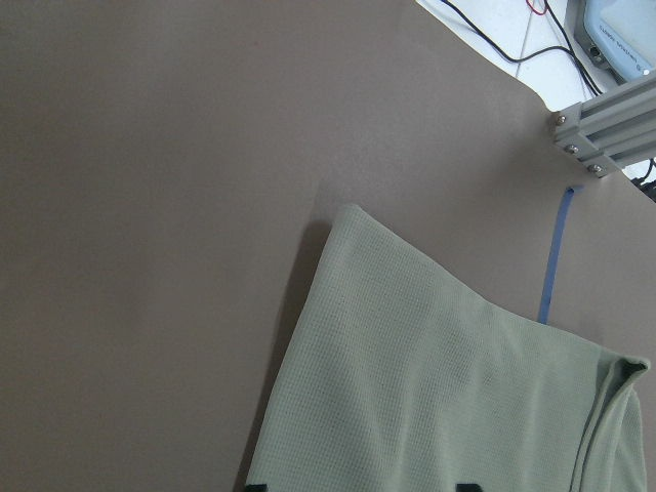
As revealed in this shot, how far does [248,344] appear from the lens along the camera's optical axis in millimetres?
252

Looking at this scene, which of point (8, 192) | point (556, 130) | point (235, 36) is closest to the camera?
point (8, 192)

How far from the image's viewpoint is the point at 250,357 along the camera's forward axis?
25.1 centimetres

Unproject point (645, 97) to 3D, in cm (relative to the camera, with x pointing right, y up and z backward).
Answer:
(22.6, 10.8, -33.8)

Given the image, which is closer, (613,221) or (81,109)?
(81,109)

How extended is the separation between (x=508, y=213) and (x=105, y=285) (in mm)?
285

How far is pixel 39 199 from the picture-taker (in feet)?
0.713

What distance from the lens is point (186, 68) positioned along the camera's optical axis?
262 millimetres

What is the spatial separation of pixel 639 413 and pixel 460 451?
201 mm

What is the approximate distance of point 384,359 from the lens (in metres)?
0.290

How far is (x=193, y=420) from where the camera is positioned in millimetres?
232

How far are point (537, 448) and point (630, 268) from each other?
0.200 m

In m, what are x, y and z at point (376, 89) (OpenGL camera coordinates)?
(0.033, 0.108, -0.324)

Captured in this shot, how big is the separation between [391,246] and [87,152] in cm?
17.9

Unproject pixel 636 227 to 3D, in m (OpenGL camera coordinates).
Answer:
(0.289, 0.020, -0.447)

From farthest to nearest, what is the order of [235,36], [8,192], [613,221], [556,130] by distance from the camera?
[613,221] → [556,130] → [235,36] → [8,192]

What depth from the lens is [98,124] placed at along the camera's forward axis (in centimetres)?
23.5

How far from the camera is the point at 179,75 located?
26.0 cm

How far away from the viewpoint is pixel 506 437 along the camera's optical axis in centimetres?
32.5

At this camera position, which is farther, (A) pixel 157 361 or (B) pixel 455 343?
(B) pixel 455 343

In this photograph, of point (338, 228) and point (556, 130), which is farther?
point (556, 130)

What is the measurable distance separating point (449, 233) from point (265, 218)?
0.447 feet

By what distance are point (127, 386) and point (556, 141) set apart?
1.219 ft
